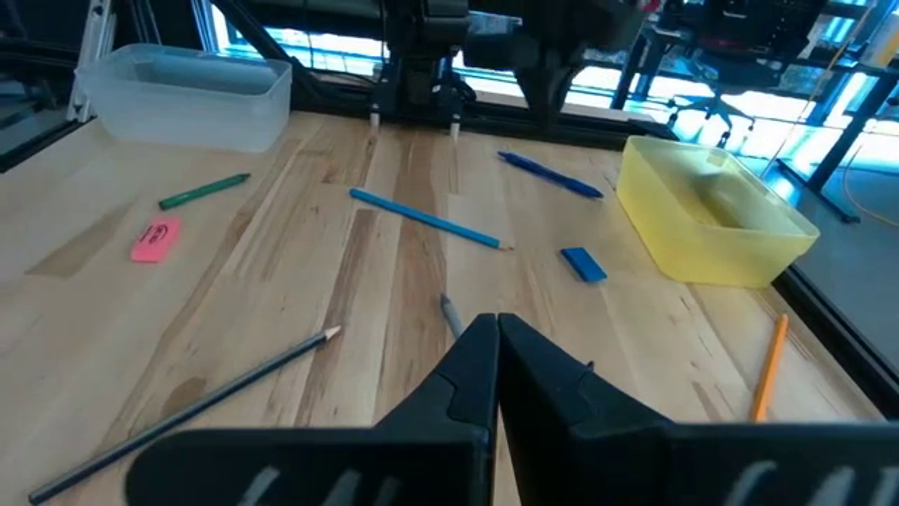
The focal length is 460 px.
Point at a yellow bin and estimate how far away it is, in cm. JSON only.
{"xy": [722, 231], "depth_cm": 38.3}
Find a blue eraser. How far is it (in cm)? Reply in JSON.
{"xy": [587, 269], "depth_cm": 41.3}
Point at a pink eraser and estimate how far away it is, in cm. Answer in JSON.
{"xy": [155, 243], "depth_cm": 36.2}
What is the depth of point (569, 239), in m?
0.458
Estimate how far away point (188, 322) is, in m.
0.307
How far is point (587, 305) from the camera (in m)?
0.381
